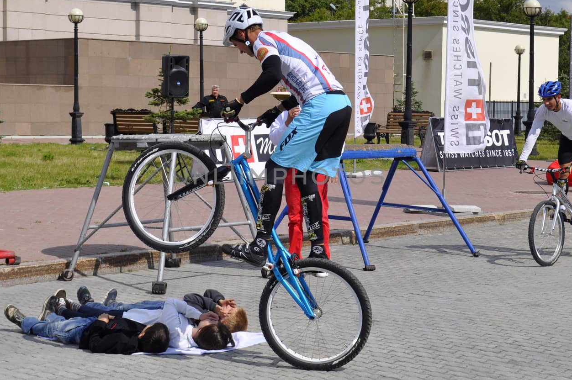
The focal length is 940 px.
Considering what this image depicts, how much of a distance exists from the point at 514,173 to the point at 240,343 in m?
16.8

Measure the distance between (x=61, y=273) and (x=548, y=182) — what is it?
5443mm

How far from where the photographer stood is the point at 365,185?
1880 cm

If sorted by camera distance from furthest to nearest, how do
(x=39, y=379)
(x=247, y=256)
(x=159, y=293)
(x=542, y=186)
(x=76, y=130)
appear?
1. (x=76, y=130)
2. (x=542, y=186)
3. (x=159, y=293)
4. (x=247, y=256)
5. (x=39, y=379)

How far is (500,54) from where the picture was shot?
54.0 metres

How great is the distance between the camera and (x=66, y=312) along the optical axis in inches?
255

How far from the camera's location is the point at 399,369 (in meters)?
5.64

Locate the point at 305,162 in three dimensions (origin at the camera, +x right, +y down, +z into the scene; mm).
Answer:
(136, -186, 6453)

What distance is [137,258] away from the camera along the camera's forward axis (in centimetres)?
949

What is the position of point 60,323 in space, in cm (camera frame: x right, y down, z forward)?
(-150, 89, 627)

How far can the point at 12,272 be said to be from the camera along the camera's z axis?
842cm

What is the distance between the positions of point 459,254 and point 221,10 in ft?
117

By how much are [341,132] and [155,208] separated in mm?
2962

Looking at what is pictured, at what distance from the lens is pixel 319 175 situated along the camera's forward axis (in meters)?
6.84

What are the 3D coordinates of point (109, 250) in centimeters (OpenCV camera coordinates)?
(-184, 63, 979)

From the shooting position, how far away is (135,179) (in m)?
7.68

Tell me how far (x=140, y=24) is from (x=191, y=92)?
7262 mm

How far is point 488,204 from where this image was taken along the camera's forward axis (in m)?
15.4

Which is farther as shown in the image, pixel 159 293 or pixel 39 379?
pixel 159 293

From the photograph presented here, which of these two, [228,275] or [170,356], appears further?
[228,275]

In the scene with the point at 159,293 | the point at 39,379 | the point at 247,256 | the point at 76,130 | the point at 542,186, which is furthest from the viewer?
the point at 76,130

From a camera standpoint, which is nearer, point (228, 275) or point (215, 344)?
point (215, 344)

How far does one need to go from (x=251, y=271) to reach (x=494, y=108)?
4358cm
